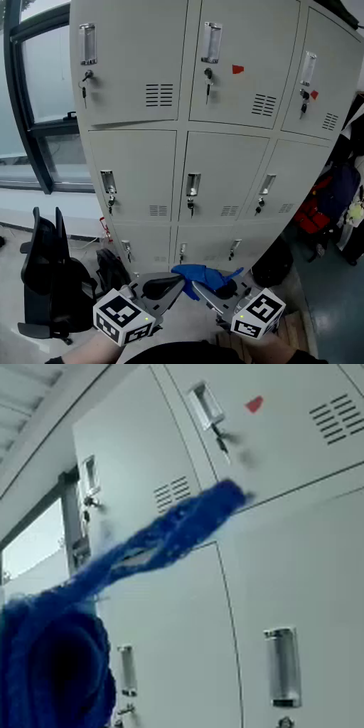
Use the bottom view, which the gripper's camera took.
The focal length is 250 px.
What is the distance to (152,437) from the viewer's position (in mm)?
516

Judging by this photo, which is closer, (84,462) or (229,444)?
(229,444)

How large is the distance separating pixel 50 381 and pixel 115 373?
0.470m

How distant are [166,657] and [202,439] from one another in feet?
1.286

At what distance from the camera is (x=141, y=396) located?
1.814 ft

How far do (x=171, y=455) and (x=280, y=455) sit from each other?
7.59 inches

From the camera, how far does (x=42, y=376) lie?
1.338 metres

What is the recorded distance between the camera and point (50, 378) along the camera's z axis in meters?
1.379

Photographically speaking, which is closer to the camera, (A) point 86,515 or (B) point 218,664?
(B) point 218,664

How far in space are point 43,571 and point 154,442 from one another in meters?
1.970

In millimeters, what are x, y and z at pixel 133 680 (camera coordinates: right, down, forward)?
(-81, 268, 456)

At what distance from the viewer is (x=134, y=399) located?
0.558 metres

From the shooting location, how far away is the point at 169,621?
1.457ft

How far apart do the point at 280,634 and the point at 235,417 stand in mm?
341

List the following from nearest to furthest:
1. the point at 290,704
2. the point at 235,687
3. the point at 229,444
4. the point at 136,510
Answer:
the point at 290,704, the point at 235,687, the point at 229,444, the point at 136,510

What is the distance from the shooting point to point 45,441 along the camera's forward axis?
160.5 centimetres

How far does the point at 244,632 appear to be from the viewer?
381 mm

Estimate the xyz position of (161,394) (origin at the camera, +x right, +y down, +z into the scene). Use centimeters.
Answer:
(-2.2, -32.2, 52.8)

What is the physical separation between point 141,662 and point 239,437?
17.01 inches

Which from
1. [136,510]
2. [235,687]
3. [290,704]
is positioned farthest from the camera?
[136,510]

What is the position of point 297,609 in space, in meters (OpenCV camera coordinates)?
(0.159, 0.079, 0.353)

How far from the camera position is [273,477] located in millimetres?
398

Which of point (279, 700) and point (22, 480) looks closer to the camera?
point (279, 700)
